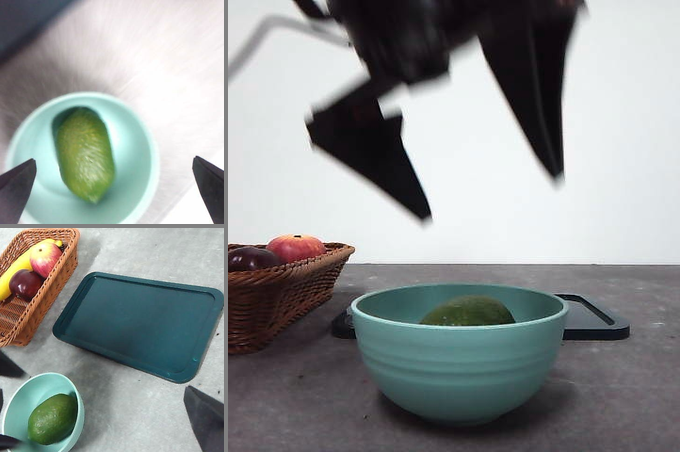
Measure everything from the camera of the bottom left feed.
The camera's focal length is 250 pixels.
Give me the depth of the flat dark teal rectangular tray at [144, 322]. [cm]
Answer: 40.9 centimetres
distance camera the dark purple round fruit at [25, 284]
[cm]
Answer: 47.9 centimetres
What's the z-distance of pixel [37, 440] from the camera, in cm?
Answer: 33.0 centimetres
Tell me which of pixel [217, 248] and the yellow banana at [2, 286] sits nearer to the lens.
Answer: pixel [217, 248]
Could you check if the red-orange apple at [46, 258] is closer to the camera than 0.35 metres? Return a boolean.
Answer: false
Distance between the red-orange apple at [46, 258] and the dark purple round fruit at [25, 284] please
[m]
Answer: 0.065 metres
